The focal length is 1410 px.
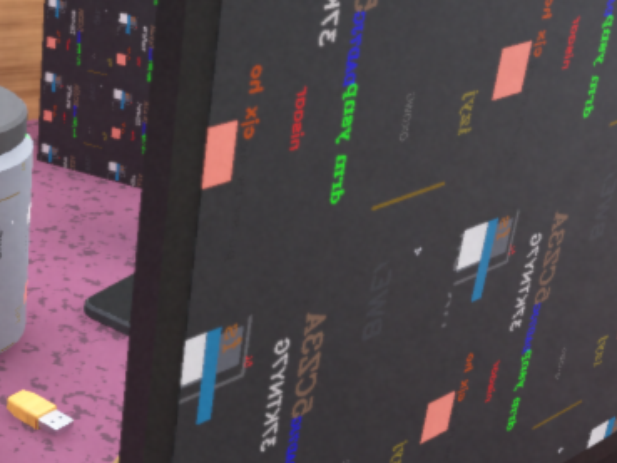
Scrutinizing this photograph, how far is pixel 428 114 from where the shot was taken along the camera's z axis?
33.8cm

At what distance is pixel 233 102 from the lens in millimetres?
284

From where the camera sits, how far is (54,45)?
2.964ft

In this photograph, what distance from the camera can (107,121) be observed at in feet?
2.99
